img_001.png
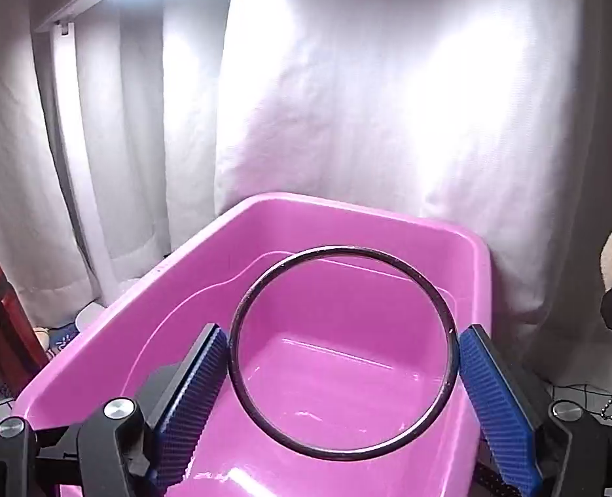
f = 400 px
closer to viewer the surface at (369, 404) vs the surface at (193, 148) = The surface at (369, 404)
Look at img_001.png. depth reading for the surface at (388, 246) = 15.6 inches
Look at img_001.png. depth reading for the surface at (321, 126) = 15.8 inches
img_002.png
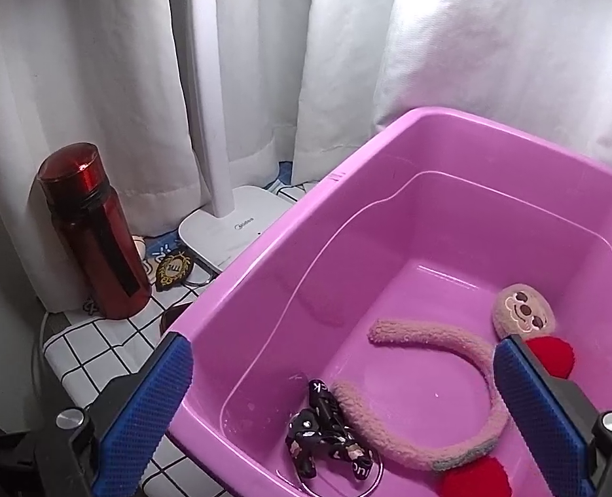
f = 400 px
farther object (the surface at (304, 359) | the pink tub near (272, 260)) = The surface at (304, 359)
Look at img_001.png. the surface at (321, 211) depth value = 16.2 inches
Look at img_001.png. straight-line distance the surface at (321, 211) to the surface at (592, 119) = 10.7 inches
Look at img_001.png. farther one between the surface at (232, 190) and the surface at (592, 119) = The surface at (232, 190)
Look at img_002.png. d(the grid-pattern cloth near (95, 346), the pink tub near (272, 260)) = 10.6 inches
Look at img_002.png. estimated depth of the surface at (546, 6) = 10.7 inches
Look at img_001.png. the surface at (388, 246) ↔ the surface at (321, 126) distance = 5.5 inches
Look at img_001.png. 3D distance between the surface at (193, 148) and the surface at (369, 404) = 14.6 inches
